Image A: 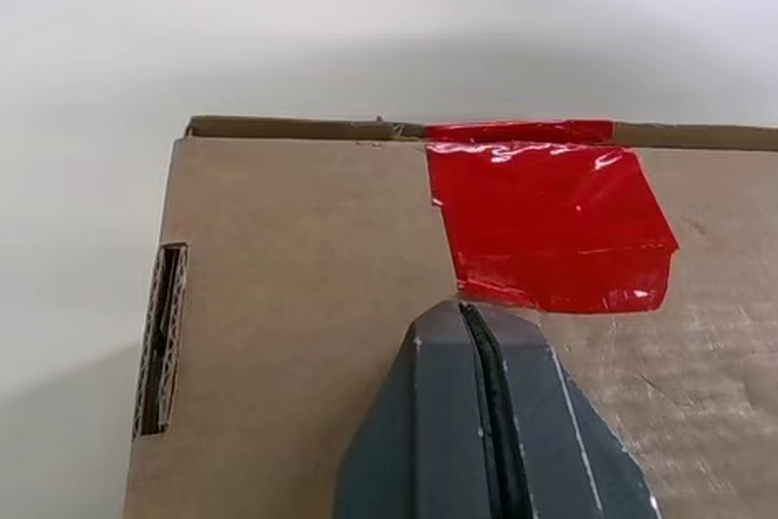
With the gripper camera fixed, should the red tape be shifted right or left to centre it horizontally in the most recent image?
left
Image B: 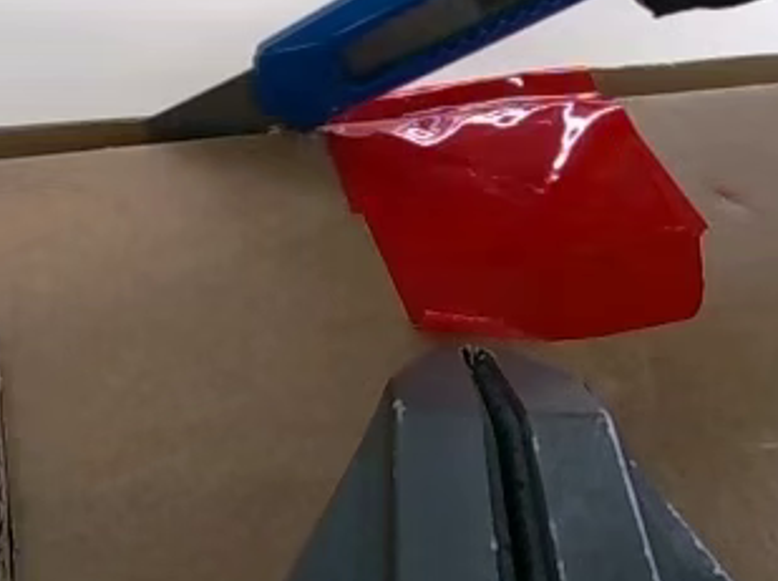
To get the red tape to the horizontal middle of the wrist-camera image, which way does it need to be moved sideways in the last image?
left
